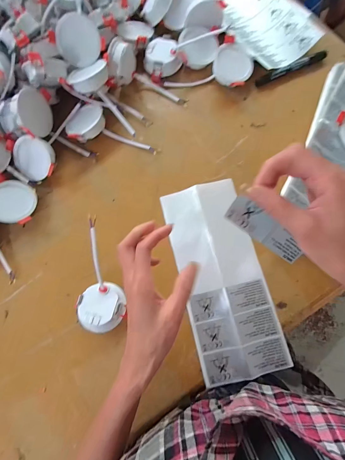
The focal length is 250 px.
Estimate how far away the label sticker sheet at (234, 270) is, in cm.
38.3
